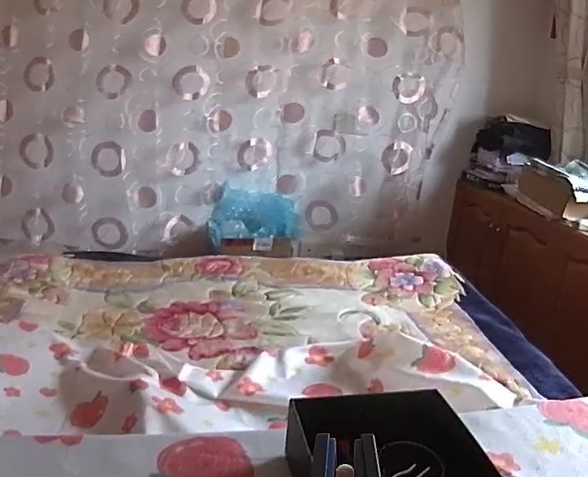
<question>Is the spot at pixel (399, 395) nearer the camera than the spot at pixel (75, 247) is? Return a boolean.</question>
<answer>True</answer>
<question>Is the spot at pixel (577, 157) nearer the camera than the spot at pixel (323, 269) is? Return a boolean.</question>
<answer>False</answer>
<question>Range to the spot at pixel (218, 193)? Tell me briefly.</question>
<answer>Maybe 2.15 metres.</answer>
